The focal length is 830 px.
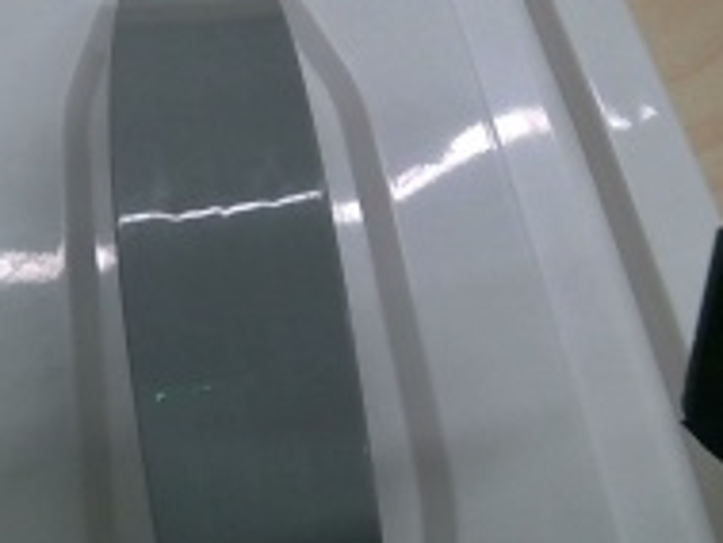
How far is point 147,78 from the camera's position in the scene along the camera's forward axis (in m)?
0.104

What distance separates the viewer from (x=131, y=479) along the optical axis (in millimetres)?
118

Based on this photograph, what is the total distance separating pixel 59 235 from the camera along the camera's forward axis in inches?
5.14

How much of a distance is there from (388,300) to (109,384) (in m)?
0.047

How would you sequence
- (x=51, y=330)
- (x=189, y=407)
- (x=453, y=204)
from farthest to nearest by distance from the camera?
(x=453, y=204)
(x=51, y=330)
(x=189, y=407)

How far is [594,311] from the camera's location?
5.87 inches

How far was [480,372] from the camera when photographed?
138mm

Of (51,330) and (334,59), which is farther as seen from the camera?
(334,59)

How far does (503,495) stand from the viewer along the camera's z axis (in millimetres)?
130

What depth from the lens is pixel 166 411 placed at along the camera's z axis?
0.294 feet

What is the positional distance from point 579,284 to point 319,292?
6.9cm

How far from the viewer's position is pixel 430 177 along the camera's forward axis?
15.2 cm

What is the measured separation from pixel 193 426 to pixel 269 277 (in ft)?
0.061

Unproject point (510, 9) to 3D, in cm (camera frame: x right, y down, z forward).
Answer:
(3.0, -5.4, 17.4)

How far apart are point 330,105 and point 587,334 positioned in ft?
0.195

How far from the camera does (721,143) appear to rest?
0.180 meters

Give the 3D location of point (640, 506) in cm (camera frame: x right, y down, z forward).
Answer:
(4.1, 3.5, 13.6)

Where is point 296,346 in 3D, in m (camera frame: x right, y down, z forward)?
(-0.008, 0.008, 0.094)

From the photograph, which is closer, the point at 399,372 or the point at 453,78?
the point at 399,372

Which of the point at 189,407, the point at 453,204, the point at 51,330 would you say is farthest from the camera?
the point at 453,204

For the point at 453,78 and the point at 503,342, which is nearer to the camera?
the point at 503,342

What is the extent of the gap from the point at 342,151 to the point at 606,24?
6.5 centimetres

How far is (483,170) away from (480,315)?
29 millimetres
